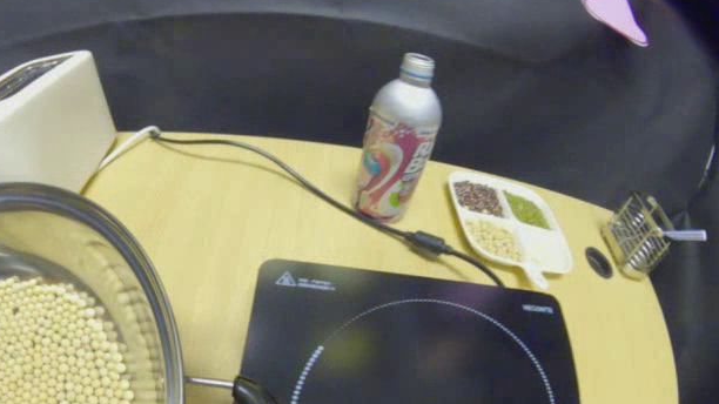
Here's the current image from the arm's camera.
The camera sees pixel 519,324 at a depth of 29.0 centimetres.
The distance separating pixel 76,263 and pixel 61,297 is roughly 3.2 centimetres.
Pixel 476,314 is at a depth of 29.0 centimetres.
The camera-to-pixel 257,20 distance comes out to 48.0 centimetres.
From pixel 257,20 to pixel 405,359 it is 50.6 centimetres.
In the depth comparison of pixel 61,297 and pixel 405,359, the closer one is pixel 61,297.
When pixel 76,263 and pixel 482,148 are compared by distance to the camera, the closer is pixel 76,263.
